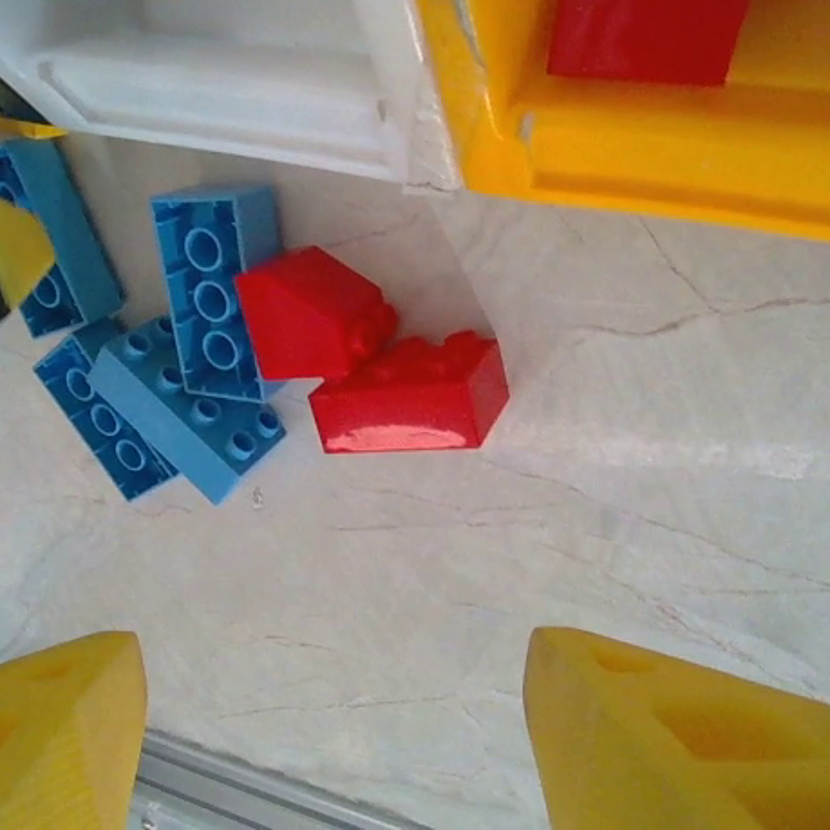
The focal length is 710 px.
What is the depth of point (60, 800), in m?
0.067
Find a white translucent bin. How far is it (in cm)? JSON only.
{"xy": [221, 71], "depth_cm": 16.1}
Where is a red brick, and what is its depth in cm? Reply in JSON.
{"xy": [646, 17], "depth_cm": 12.8}
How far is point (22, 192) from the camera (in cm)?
23.8
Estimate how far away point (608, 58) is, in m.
0.133
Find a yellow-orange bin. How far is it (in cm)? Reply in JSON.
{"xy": [691, 143], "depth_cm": 12.5}
